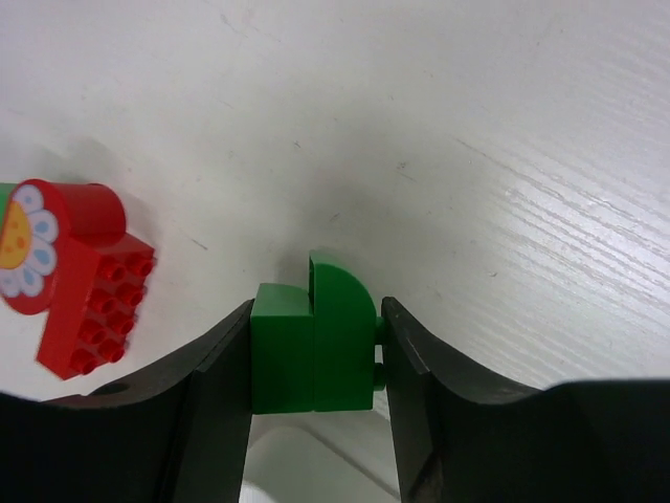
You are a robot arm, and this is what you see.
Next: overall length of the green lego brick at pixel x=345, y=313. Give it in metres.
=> Approximately 0.045 metres.
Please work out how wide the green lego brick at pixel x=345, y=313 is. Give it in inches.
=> roughly 0.8 inches
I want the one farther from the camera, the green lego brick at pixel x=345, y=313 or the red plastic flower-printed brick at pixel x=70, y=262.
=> It's the red plastic flower-printed brick.
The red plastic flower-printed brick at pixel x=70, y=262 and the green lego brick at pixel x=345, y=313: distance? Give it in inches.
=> I'd say 5.0 inches.
